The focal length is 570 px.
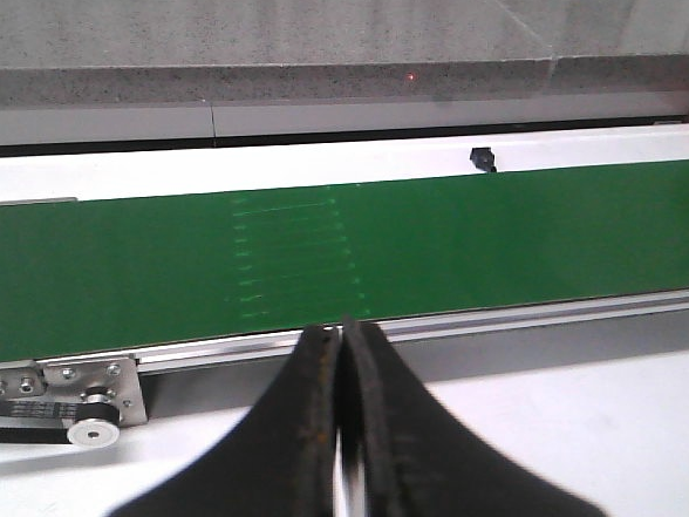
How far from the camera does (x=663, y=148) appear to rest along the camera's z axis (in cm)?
67.6

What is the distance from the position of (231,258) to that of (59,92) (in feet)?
0.994

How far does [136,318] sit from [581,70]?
54.5 cm

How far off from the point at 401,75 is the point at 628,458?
1.356 ft

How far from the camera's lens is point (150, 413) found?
0.387 metres

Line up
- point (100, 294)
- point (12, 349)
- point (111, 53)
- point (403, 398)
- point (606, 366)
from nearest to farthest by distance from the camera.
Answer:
point (403, 398) → point (12, 349) → point (100, 294) → point (606, 366) → point (111, 53)

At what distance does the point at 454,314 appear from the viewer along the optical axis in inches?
14.87

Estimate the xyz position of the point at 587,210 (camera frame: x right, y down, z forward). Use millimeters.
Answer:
(194, -39, 463)

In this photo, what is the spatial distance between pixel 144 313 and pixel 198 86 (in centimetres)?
30.3

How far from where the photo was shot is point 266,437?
0.077m

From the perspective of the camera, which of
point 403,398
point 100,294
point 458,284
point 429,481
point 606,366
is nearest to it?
point 429,481

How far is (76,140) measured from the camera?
60.5 centimetres

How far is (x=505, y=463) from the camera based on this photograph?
0.233 ft

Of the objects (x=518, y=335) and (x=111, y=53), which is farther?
(x=111, y=53)

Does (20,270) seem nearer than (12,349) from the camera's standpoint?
No

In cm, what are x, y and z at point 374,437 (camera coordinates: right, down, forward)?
(0.4, 2.4, 7.9)

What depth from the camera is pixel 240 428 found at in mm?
80

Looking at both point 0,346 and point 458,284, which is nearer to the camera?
point 0,346

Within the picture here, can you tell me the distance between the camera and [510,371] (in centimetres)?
43.3

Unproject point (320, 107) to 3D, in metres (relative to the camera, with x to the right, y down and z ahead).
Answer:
(-0.027, -0.167, 0.629)

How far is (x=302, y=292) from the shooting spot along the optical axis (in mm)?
380

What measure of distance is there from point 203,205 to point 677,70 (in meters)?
0.568

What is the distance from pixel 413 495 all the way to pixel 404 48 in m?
0.619
